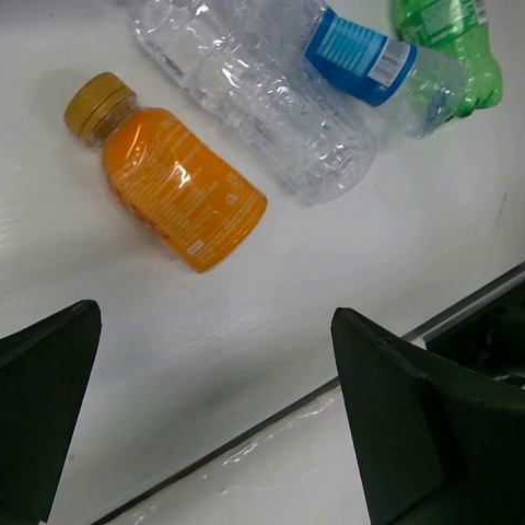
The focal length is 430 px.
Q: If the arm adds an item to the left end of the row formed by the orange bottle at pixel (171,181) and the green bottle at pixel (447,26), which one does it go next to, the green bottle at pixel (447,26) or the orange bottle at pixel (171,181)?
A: The orange bottle.
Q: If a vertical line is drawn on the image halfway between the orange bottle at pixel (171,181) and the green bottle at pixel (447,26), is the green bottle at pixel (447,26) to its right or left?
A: Right.
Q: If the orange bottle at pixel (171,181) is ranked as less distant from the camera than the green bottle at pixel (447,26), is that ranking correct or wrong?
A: Correct.
